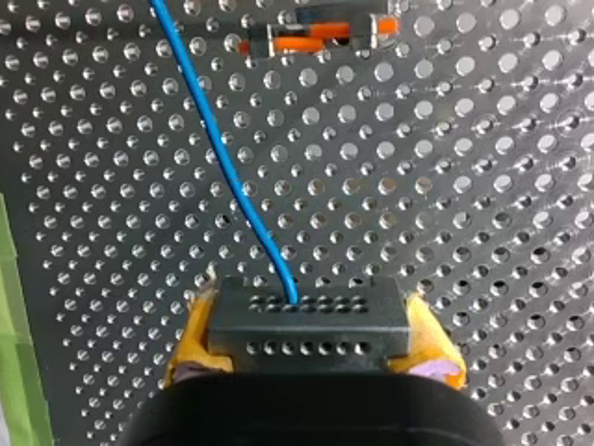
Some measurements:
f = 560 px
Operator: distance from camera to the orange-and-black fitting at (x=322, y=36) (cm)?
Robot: 13.7cm.
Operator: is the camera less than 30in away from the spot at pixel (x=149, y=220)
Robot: Yes.
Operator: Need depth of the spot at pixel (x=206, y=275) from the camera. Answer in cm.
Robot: 35.4cm.
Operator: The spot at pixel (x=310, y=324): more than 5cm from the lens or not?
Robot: Yes.
